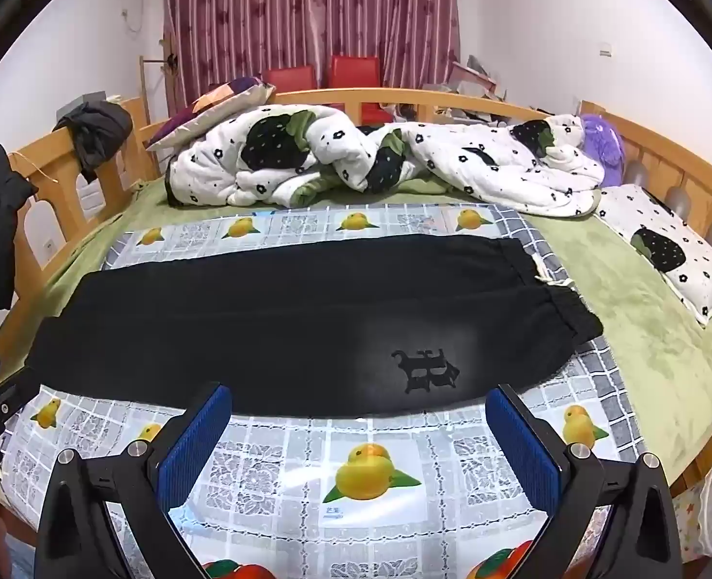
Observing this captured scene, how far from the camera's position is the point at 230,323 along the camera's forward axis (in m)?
0.380

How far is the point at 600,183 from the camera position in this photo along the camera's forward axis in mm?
736

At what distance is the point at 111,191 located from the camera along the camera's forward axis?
0.772 metres

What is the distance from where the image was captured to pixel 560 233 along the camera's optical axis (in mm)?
626

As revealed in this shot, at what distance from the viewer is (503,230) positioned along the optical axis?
56.6cm

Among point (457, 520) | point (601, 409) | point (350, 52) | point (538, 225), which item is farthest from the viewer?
point (350, 52)

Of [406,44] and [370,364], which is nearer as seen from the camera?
[370,364]

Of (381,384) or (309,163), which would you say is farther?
(309,163)

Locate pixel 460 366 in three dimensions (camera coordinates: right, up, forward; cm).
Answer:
(11.9, -8.7, 31.8)

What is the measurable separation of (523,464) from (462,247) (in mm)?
480

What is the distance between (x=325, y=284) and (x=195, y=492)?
33.1 cm

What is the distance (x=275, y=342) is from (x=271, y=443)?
0.412 feet

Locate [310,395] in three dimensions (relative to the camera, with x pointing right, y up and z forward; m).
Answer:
(-0.049, -0.113, 0.304)

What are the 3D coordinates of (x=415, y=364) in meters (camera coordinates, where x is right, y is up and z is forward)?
(0.067, -0.083, 0.323)

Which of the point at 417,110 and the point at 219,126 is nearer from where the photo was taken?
the point at 219,126

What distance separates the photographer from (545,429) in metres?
0.071

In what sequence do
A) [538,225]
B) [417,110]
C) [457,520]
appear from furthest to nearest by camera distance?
[417,110], [538,225], [457,520]

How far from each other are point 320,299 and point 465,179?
1.721 feet

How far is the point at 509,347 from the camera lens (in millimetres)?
330

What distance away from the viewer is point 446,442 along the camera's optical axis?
0.874ft

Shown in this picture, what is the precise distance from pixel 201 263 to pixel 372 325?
0.354 metres

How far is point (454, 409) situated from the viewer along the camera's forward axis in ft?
0.975

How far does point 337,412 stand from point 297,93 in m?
1.023
